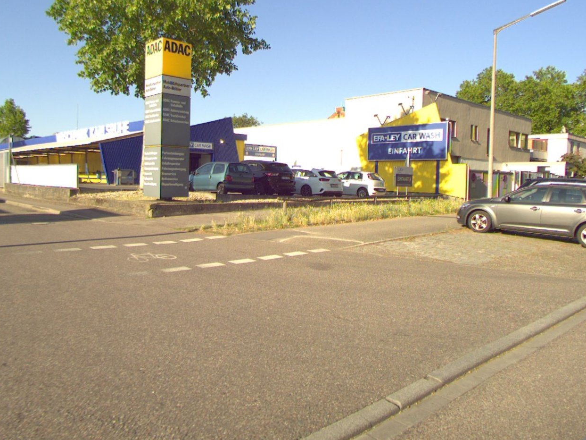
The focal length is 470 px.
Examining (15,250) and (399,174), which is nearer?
(15,250)

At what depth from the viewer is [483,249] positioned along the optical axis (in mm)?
10814

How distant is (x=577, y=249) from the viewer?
11.7 metres

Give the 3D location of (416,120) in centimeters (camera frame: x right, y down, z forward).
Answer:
(816, -649, 3238)

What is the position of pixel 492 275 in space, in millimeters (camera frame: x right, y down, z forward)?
(3191, 850, 8082)

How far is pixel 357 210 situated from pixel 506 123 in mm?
35800

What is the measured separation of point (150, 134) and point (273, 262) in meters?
9.02

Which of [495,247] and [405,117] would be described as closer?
[495,247]

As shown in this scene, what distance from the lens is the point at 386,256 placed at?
9.33 meters

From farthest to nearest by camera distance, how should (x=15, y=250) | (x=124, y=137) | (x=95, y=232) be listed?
(x=124, y=137), (x=95, y=232), (x=15, y=250)

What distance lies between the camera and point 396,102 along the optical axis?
36.3 metres

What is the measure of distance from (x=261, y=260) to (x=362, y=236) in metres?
3.94

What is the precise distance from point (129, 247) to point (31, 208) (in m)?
10.5

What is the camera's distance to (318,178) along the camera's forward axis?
22.2 meters

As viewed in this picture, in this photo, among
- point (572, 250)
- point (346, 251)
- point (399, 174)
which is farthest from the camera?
point (399, 174)

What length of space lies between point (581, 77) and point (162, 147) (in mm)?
82992

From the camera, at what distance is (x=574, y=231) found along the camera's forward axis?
42.0 ft

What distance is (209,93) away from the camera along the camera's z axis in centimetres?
1986

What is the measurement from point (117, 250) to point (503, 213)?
34.5ft

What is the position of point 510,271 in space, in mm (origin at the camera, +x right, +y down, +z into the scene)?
(3695, 832, 8615)

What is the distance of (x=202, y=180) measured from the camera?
19.3 m

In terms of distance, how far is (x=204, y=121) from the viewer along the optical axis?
3520cm

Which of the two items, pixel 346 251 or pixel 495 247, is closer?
pixel 346 251
